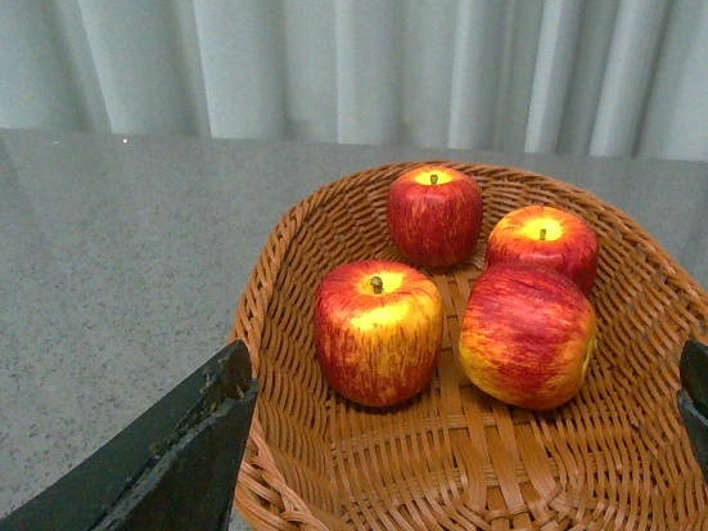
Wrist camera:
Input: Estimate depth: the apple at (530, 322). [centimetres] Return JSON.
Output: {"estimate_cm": 23.7}
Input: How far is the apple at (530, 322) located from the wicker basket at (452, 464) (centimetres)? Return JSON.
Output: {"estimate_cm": 7.6}
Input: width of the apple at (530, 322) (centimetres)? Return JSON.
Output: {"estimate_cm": 6.3}
